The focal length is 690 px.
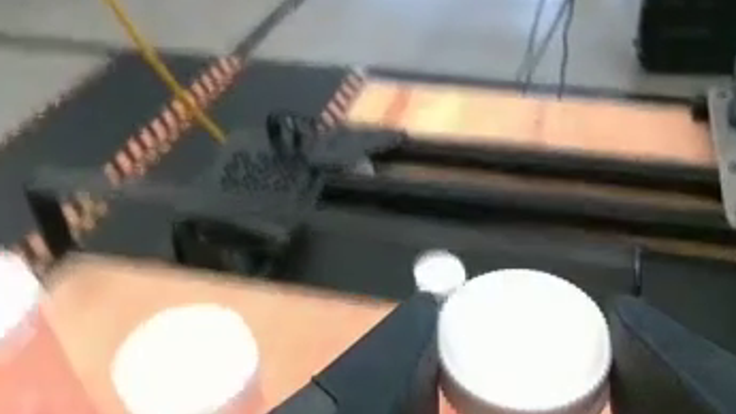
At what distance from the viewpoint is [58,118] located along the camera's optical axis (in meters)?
2.367

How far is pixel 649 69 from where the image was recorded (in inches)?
91.20

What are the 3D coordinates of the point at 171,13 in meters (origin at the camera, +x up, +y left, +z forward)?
(0.815, 0.816, 3.044)

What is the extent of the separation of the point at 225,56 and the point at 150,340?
8.642ft

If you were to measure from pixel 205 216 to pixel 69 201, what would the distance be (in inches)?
6.63

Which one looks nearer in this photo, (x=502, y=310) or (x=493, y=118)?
(x=502, y=310)

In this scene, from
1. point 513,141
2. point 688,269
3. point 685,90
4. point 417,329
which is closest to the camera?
point 417,329

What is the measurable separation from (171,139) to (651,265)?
1.909 m

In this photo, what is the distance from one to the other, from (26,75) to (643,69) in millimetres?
2227

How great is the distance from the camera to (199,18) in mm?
2982

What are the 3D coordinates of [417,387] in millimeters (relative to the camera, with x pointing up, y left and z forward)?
(-21, -6, 81)

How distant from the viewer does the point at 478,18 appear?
276.5 centimetres

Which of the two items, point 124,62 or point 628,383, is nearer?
point 628,383

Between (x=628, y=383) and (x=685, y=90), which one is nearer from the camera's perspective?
(x=628, y=383)

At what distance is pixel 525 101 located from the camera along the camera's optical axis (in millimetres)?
613

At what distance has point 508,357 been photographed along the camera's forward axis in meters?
0.103

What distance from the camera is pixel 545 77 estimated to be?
2.352 metres

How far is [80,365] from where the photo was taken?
22.6 cm

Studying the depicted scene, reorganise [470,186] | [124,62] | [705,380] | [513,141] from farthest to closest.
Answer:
[124,62], [513,141], [470,186], [705,380]

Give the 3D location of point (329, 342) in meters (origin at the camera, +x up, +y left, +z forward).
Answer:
(-0.043, 0.011, 0.221)

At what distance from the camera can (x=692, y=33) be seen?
2194 millimetres

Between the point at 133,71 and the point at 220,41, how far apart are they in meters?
0.359

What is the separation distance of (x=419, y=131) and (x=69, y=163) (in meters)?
1.800
